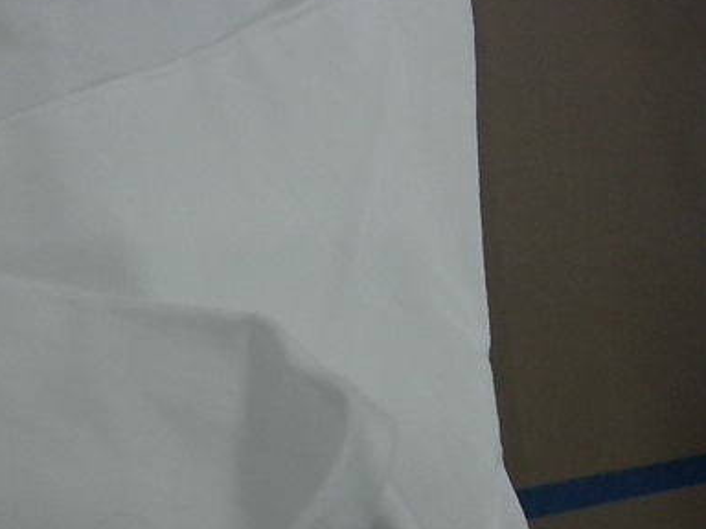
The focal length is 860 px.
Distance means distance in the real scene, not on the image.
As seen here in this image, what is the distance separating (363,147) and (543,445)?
0.115 metres

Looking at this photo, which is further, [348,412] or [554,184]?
[554,184]

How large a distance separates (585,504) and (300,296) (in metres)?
0.120

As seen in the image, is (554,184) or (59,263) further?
(554,184)

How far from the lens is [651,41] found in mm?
353

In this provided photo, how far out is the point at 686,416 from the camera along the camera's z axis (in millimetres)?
310

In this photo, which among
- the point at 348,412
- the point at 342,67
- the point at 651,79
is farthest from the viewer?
the point at 651,79

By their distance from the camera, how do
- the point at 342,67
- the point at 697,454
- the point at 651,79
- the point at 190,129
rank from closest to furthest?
the point at 190,129 → the point at 342,67 → the point at 697,454 → the point at 651,79

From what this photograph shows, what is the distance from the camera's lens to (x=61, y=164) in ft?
0.791

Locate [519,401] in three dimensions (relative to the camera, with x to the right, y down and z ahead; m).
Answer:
(0.055, 0.046, 0.284)

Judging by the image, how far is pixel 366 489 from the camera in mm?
215

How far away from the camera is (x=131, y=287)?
0.778 feet

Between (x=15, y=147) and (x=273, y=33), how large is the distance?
0.296ft

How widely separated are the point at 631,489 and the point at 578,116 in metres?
0.139

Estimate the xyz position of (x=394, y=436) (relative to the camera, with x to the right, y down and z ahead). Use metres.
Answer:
(0.012, 0.048, 0.238)

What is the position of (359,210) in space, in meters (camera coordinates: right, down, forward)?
(0.002, -0.017, 0.273)

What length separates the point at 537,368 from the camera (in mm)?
290

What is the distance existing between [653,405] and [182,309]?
17.4cm

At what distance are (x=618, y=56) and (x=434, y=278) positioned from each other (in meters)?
0.137

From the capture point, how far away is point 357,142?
28.0cm

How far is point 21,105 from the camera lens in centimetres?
24.3

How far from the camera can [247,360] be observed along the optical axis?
0.768 ft

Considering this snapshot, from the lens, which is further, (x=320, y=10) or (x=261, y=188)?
(x=320, y=10)
